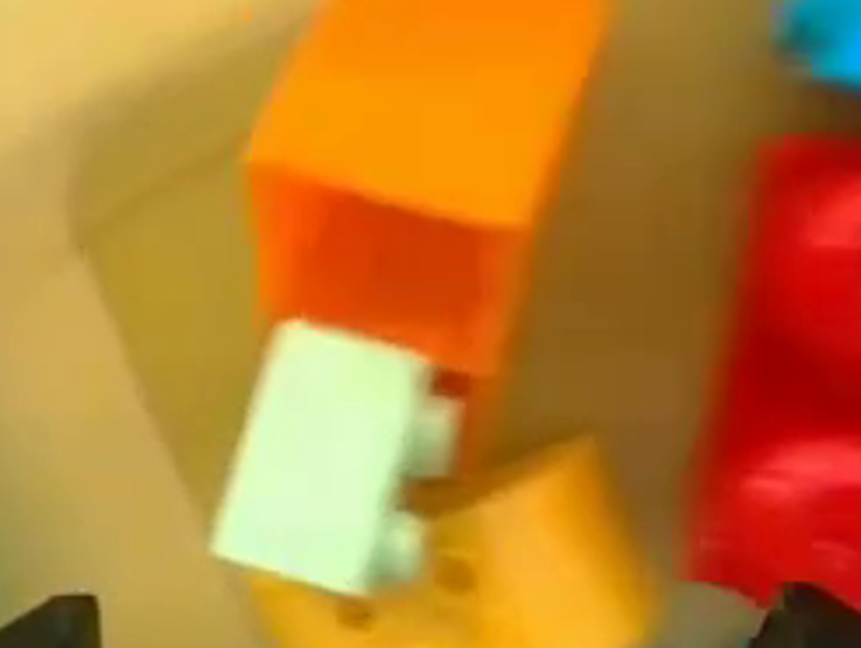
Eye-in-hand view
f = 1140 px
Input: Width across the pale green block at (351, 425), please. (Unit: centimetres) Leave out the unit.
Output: 2.2
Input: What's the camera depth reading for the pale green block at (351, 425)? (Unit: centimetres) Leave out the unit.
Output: 14.5
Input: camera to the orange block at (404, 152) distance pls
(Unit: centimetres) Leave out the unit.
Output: 12.5
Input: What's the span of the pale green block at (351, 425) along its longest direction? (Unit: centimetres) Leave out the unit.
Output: 3.3
